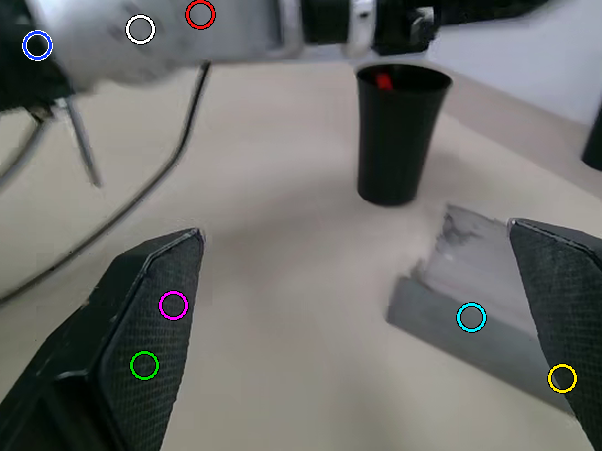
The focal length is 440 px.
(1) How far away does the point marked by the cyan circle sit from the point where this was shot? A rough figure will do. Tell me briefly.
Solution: Somewhere near 26 cm.
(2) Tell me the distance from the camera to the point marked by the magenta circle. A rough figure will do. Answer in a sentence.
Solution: The camera is 8 cm from the point marked by the magenta circle.
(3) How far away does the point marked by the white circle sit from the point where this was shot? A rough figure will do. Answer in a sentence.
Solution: The camera is 20 cm from the point marked by the white circle.
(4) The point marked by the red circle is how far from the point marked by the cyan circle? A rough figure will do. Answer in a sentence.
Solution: It comes to 22 cm.
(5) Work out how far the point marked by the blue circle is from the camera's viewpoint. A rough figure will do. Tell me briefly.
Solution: Somewhere near 19 cm.
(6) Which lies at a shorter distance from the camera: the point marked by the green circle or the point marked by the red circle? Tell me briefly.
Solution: Looks like the point marked by the green circle.
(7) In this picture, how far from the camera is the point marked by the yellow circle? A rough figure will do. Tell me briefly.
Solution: Roughly 8 cm from the viewpoint.
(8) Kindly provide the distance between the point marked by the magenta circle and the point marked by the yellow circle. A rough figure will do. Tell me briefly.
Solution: Roughly 7 cm.
